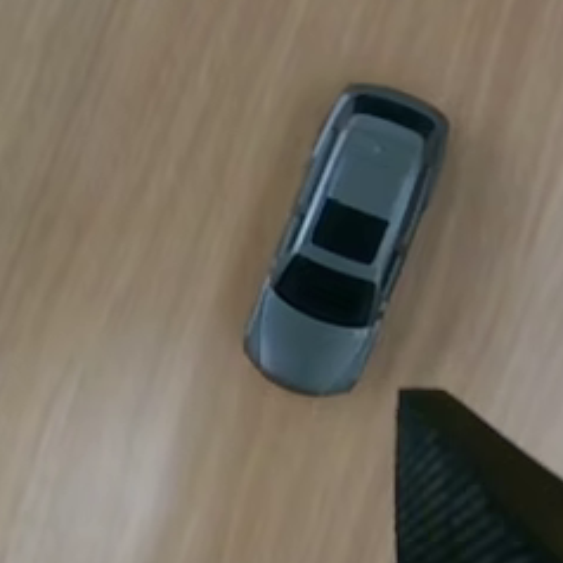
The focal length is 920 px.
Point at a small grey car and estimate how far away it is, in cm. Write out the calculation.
Pixel: (351, 242)
Edges: (290, 389), (402, 92)
Span in the image = √((402 - 290)² + (389 - 92)²) = 317 px
Physical span ≈ 6.9 cm
Distance = focal length · physical span / span in the image = 920 · 6.9 / 317 = 20.0 cm
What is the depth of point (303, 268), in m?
0.194
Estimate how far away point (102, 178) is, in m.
0.214
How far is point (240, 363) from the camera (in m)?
0.213
